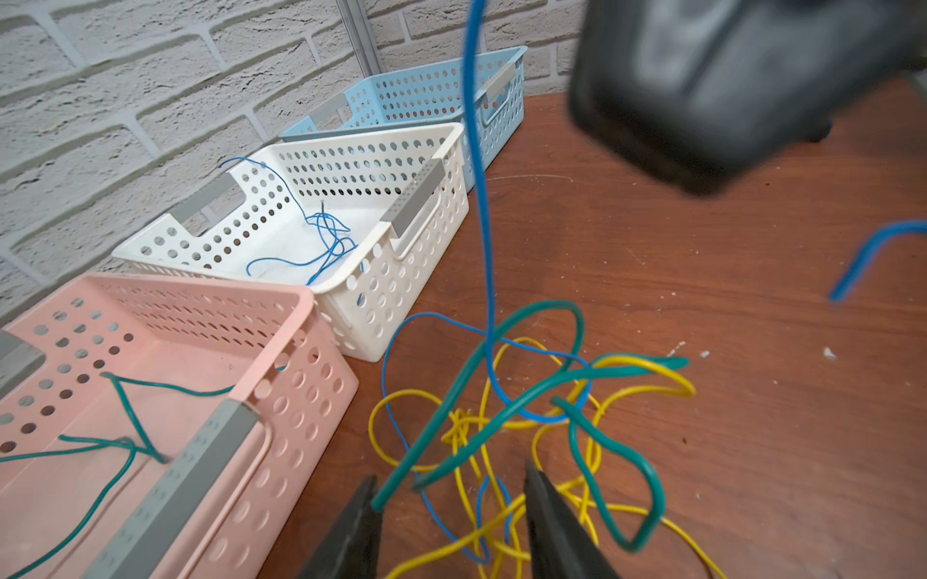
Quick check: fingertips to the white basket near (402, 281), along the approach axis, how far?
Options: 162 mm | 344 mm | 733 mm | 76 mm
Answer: 162 mm
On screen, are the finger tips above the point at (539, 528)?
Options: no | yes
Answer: yes
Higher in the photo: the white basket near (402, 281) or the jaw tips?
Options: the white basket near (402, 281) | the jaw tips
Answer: the white basket near (402, 281)
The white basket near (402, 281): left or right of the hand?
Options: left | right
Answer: left
